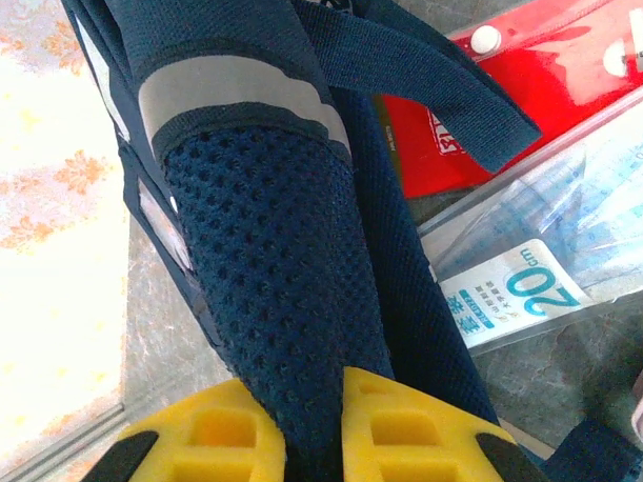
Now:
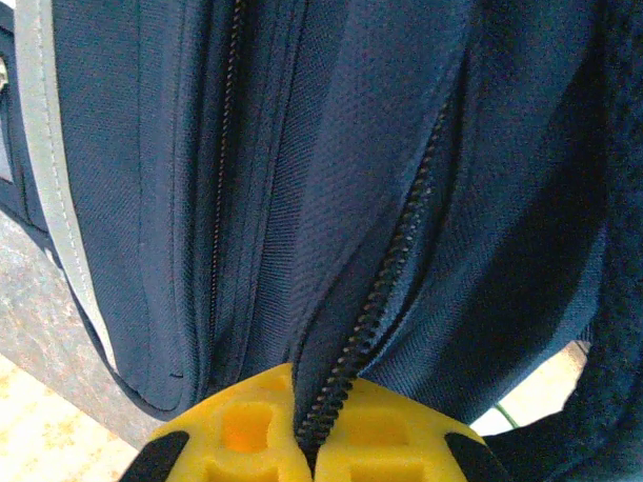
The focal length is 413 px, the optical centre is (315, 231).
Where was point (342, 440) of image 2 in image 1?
on the gripper
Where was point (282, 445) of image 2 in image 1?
on the gripper
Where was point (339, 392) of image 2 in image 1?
on the gripper
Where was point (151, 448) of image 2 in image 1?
on the gripper
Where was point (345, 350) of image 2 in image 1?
moved
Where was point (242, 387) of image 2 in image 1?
on the gripper
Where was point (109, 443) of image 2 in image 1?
out of view
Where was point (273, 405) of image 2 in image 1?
on the gripper
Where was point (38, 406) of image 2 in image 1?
out of view
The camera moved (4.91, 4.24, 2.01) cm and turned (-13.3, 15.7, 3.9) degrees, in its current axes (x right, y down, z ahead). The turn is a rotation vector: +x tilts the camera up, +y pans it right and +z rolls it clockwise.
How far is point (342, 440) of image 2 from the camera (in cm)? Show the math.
In image 1: it moves with the camera, so can't triangulate
Depth by eye ~ 6.2 cm
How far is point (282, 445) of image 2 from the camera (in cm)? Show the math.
In image 1: it moves with the camera, so can't triangulate
Depth by eye ~ 6.0 cm
